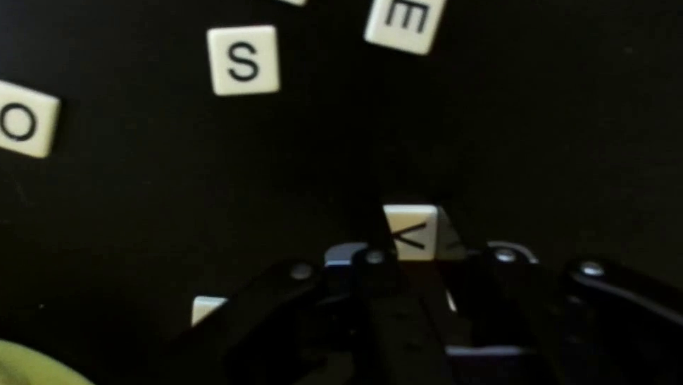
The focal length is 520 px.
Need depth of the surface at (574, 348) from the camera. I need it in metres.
0.09

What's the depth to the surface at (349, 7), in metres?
0.15

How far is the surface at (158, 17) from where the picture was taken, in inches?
6

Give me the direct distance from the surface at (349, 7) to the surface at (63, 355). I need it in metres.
0.16

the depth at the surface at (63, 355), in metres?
0.19

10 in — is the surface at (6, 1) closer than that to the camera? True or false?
true

